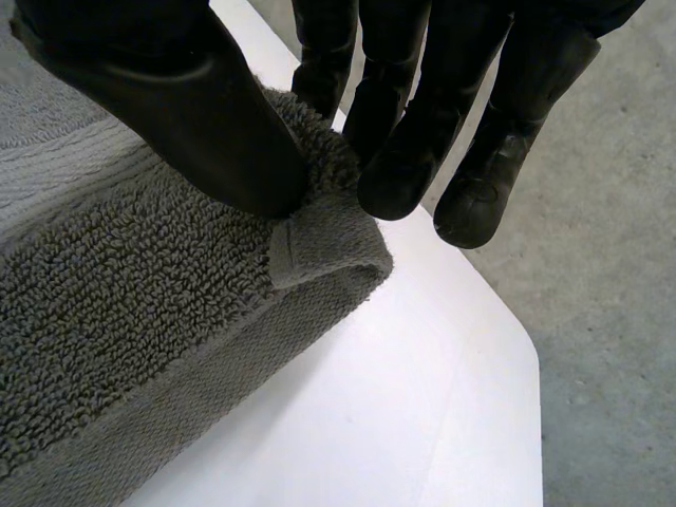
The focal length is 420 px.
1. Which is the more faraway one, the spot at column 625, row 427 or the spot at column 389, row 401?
The spot at column 625, row 427.
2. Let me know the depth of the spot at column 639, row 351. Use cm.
53.4 cm.
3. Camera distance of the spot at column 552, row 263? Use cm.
54.3 cm.
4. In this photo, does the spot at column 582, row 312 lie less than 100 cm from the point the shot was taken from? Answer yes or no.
Yes.
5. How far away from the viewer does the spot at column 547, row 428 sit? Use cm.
62.3 cm.
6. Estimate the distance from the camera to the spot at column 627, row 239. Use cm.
49.9 cm.
